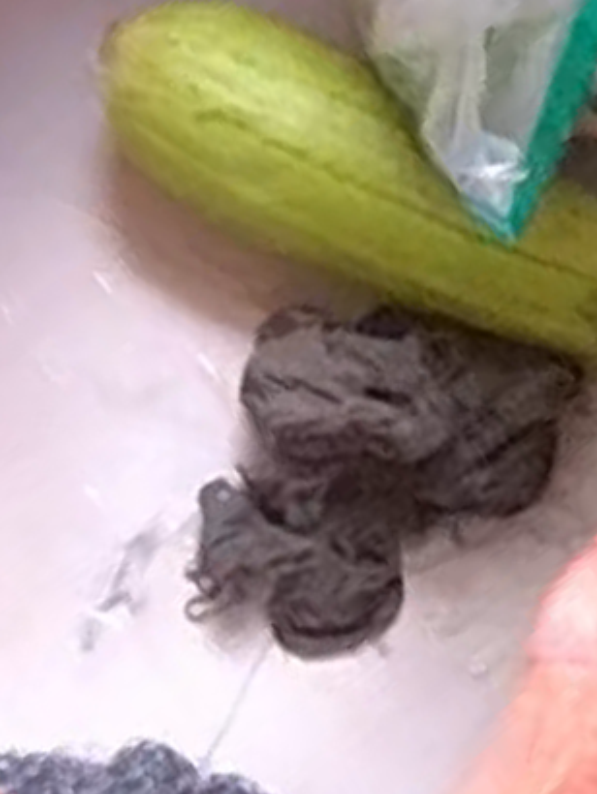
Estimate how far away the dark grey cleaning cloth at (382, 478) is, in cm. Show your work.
Edges: (425, 316), (303, 660)
Physical size: about 14.9 cm
Size in pixels = sqrt((425 - 303)^2 + (660 - 316)^2) = 365 px
Focal length: about 1520 px
Distance = focal length * physical size / size in pixels = 1520 * 14.9 / 365 = 62.0 cm
